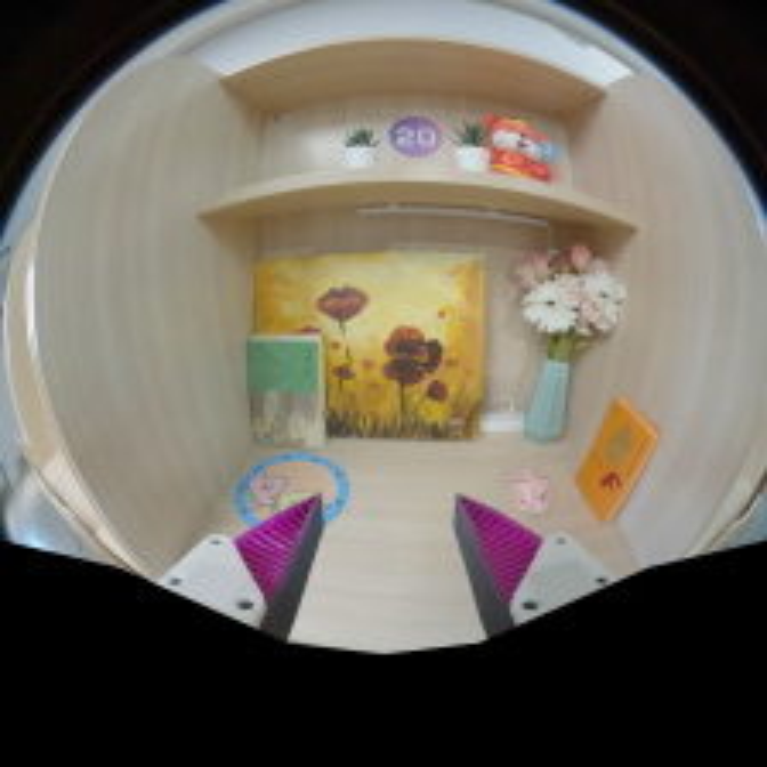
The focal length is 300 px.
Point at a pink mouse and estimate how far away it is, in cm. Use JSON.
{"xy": [532, 487], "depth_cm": 44.6}
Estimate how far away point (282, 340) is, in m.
0.586
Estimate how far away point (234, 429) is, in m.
0.564
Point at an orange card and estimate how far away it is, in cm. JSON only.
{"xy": [624, 443], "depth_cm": 35.6}
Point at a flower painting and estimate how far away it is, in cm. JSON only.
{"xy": [402, 333], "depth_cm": 59.8}
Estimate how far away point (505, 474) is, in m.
0.538
